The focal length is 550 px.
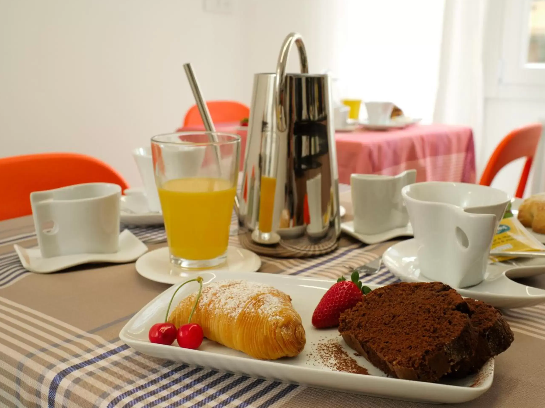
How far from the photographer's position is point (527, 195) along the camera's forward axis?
2790 mm

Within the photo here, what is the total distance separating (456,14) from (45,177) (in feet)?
7.20

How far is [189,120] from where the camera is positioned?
7.35 ft

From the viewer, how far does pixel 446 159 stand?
2065mm

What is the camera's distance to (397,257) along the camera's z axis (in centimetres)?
68

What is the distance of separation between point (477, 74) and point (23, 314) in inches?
102

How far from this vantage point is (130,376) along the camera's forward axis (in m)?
0.44

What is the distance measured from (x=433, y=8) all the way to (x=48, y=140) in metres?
2.00

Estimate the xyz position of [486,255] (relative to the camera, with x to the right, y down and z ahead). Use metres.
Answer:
(0.22, 0.05, 0.58)

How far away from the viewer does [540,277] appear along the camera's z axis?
2.21ft

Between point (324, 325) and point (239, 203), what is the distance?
1.02 ft

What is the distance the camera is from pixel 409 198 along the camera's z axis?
0.61 metres

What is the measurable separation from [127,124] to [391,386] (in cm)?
262

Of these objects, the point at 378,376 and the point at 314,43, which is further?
the point at 314,43

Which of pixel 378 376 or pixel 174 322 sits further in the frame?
pixel 174 322

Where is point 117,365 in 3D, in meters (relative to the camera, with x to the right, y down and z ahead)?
(-0.13, 0.14, 0.46)

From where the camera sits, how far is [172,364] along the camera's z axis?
1.50 ft

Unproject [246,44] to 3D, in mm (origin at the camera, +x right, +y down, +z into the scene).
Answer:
(-162, -1008, 3459)

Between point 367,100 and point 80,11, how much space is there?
151 centimetres

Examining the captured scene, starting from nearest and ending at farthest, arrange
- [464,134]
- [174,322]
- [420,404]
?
[420,404], [174,322], [464,134]

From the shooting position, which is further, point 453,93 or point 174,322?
point 453,93

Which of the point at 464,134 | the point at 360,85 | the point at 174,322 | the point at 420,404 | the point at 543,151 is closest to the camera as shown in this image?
the point at 420,404

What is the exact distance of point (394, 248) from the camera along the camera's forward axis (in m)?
0.71
